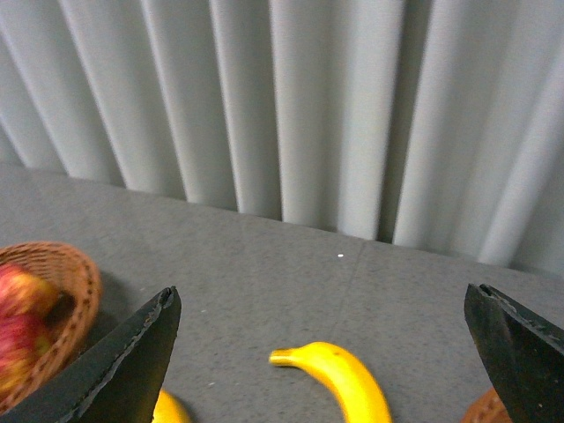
Prompt: If the arms must not cross, with one working from the image's left and the other from its right, which object goes to the left arm, the red apple near (x=26, y=293) or the banana near (x=328, y=361)?
Response: The red apple.

Prompt: If this photo were turned upside down, which would then appear lower in it: the red apple near (x=26, y=293) or the banana near (x=328, y=361)?
Response: The red apple.

Prompt: Turn the picture a quarter turn counterclockwise: would the red apple near (x=26, y=293) be above or below the banana near (x=328, y=361)?
Response: Below.

Prompt: Rotating the image by a half turn, which half holds the shallow woven wicker basket near (x=55, y=262), left or right?
Response: Right.

